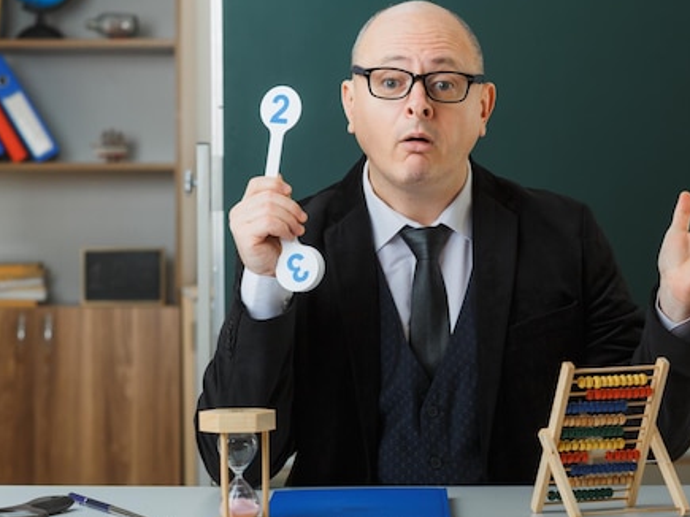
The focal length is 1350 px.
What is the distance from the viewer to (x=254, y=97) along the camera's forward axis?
289cm

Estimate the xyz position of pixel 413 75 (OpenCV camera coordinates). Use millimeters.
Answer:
(111, -299, 2189)

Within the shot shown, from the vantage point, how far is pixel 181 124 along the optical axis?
16.2ft

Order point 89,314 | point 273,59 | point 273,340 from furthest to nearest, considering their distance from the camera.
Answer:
point 89,314 > point 273,59 > point 273,340

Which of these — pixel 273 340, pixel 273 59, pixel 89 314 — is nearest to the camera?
pixel 273 340

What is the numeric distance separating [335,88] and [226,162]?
0.28 meters

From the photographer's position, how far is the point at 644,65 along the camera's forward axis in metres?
2.92

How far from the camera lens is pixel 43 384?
4.82 m

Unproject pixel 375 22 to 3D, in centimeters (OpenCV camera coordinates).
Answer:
(5, -40, 229)

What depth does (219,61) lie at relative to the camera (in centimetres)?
289

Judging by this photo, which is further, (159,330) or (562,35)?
(159,330)

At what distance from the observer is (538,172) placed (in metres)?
2.92

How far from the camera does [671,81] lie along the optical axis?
293 centimetres

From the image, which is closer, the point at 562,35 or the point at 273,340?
the point at 273,340

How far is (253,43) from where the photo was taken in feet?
9.48

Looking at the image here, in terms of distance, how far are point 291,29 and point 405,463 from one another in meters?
1.12

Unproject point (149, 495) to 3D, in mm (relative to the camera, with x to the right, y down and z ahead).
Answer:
(-252, 306, 1752)

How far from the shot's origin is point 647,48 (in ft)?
9.59

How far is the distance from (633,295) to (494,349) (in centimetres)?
81

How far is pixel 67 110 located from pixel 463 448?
334 centimetres

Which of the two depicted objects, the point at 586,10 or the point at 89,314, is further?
the point at 89,314

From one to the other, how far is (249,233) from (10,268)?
3.32 meters

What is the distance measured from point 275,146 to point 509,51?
1265 mm
